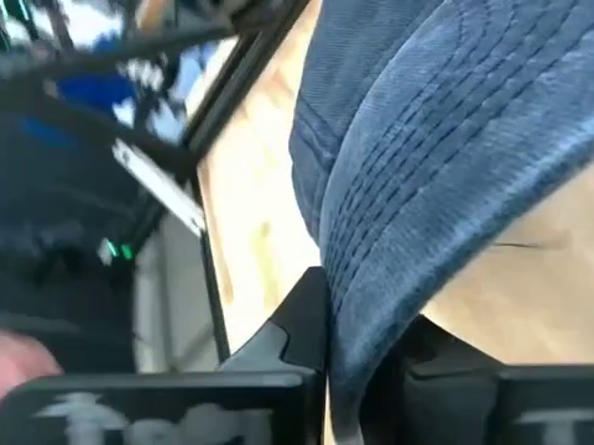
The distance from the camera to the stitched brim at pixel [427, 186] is 71 millimeters.
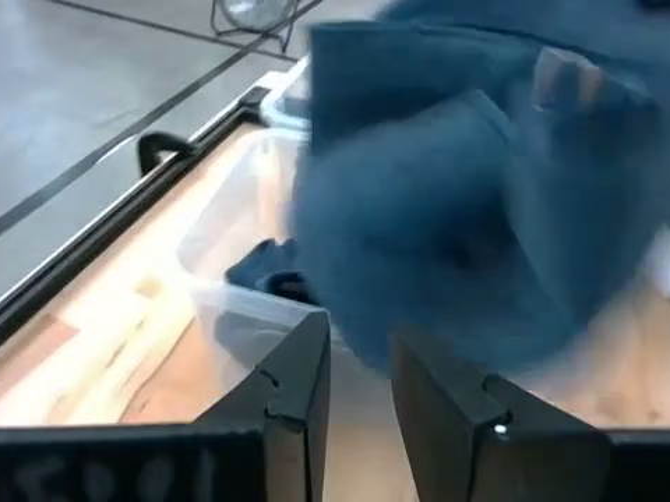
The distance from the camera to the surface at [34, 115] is 2240 millimeters.
